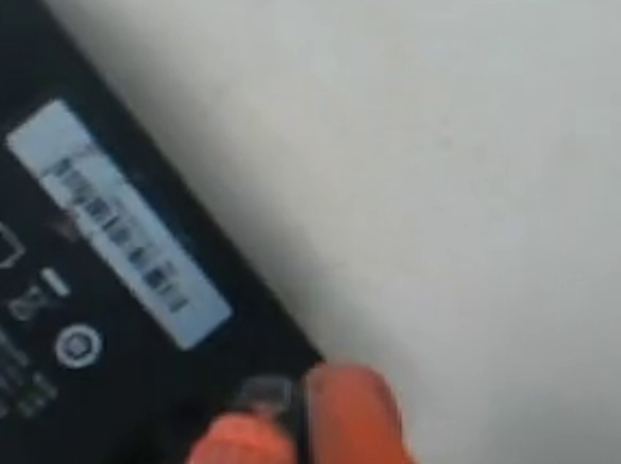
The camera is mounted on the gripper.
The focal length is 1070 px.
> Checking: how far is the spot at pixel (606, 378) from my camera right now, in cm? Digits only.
20.5
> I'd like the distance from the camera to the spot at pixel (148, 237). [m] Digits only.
0.146
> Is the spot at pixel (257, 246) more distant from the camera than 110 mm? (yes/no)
yes
